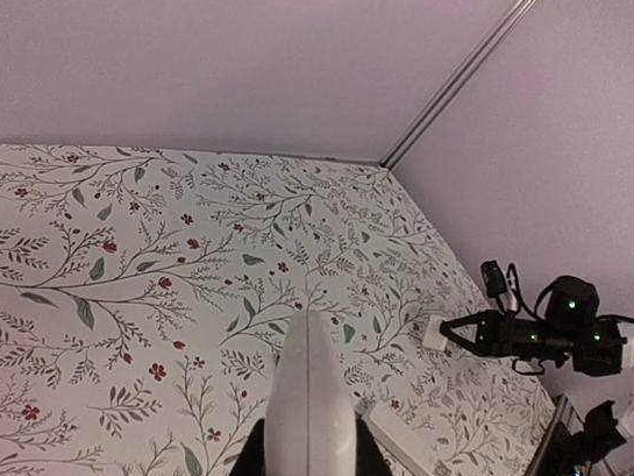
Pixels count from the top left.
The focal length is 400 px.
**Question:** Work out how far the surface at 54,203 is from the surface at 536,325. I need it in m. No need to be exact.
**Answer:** Approx. 0.65 m.

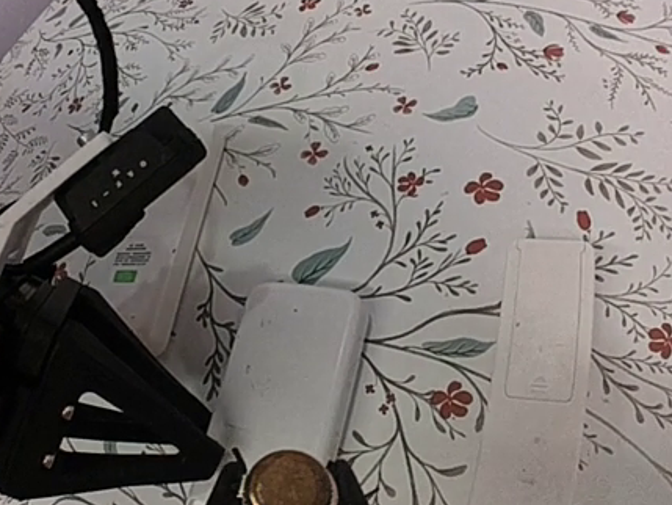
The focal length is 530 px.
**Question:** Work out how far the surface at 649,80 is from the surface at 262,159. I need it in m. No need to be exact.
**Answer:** Approx. 0.21 m.

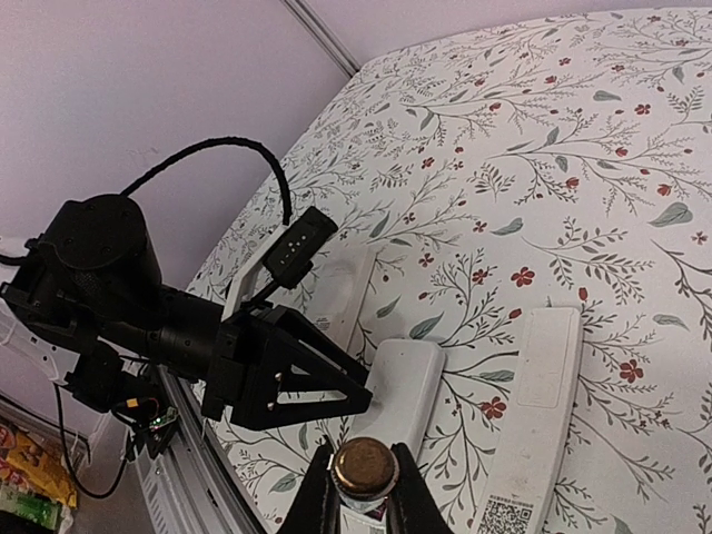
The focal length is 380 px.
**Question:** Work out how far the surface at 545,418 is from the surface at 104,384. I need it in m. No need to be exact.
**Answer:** Approx. 0.50 m.

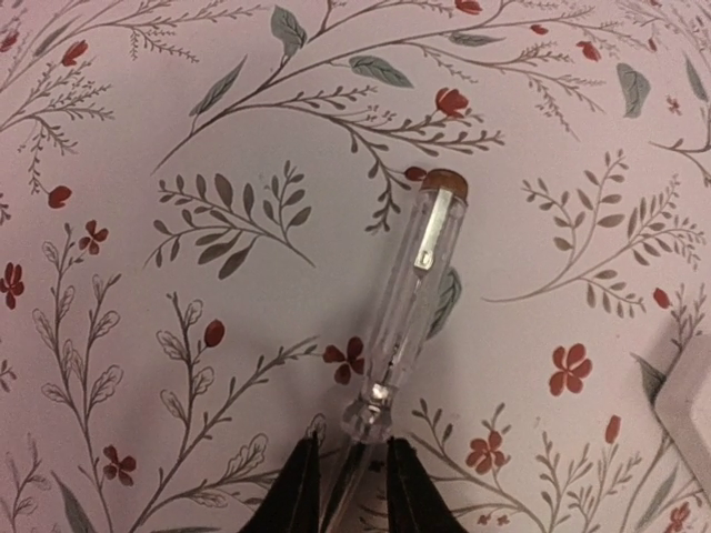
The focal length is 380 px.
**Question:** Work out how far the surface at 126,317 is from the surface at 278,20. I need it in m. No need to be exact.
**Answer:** Approx. 0.12 m.

